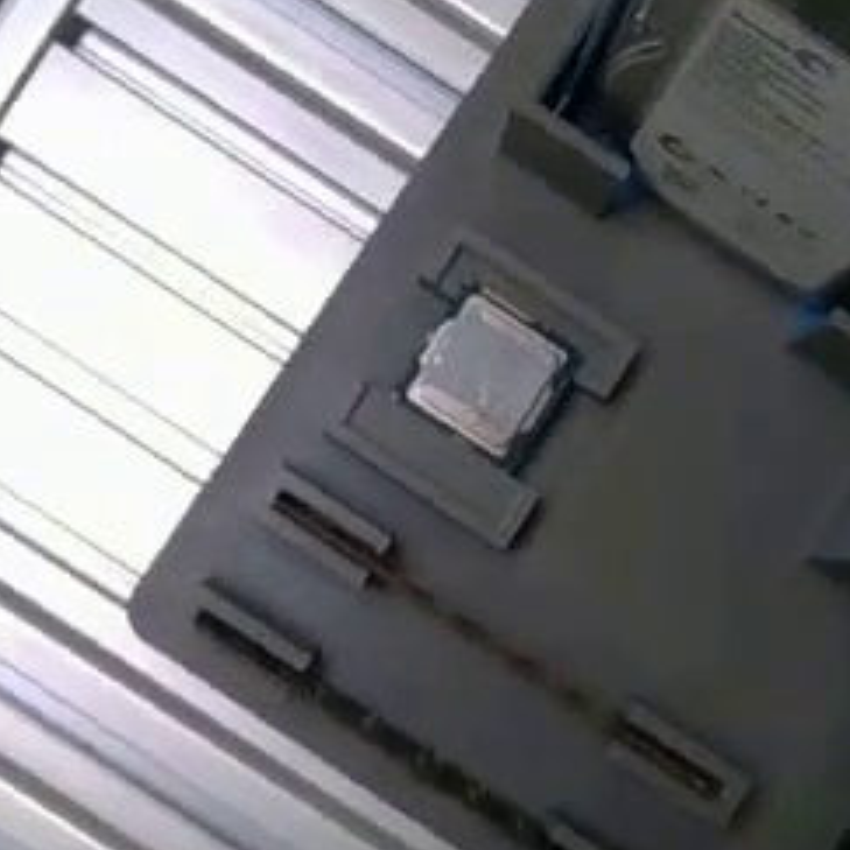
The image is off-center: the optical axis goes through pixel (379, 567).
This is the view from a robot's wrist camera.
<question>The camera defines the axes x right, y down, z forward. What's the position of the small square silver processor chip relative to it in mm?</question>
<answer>(28, -49, 353)</answer>
